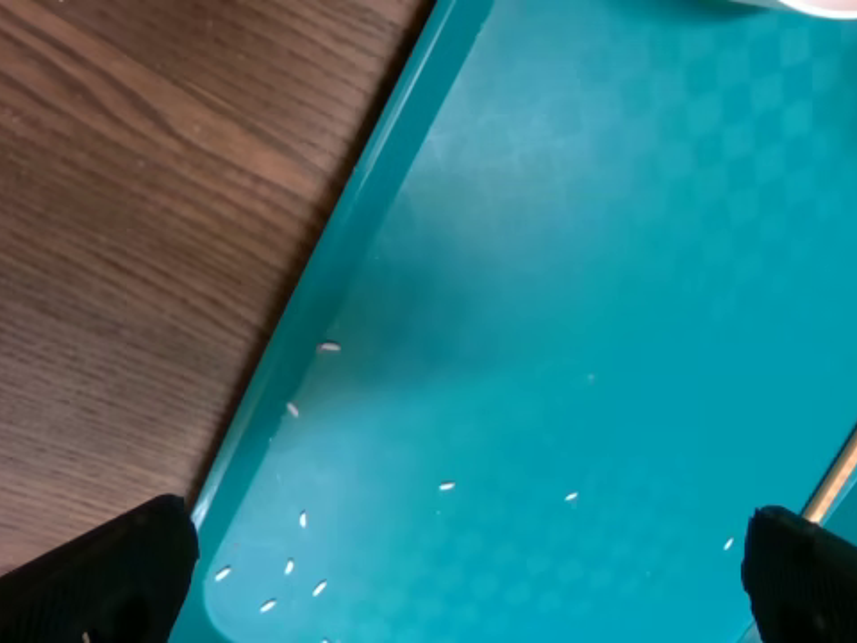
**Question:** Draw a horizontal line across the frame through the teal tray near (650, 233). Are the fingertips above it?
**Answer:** no

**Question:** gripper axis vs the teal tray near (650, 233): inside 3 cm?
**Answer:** no

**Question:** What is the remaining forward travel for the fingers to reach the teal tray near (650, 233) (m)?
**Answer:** 0.135

